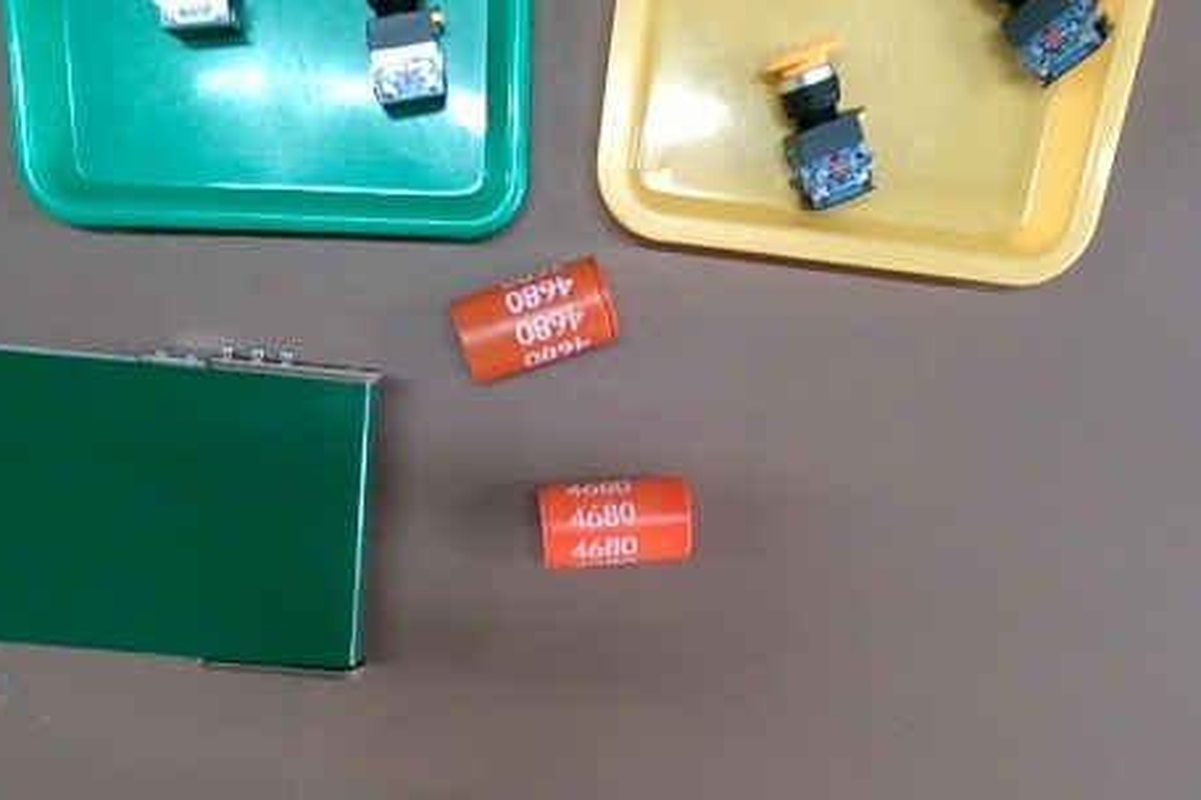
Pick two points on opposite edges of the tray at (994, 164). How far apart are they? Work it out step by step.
Real size ≈ 26.8 cm
Opposite edges: (611, 46), (1126, 105)
Size in pixels = sqrt((1126 - 611)^2 + (105 - 46)^2) = 518 px
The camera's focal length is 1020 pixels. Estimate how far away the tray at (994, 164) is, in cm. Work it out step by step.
Depth = focal length * real size / size in pixels = 1020 * 26.8 / 518 = 52.8 cm
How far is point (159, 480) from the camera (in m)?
0.50
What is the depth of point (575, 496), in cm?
55.7
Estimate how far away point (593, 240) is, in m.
0.55
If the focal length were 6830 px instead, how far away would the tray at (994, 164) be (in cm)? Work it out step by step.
Depth = focal length * real size / size in pixels = 6830 * 26.8 / 518 = 353.4 cm
